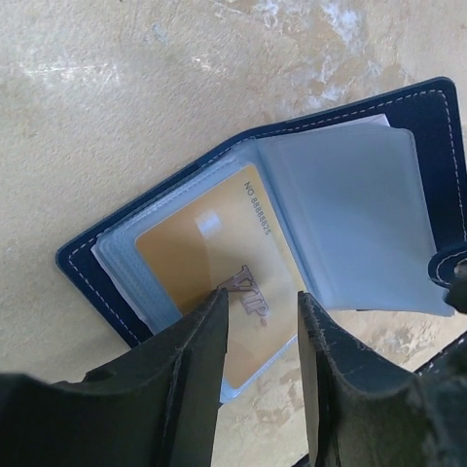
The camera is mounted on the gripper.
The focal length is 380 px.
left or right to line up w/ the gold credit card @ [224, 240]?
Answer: left
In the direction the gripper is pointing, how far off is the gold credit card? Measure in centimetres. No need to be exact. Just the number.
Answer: 2
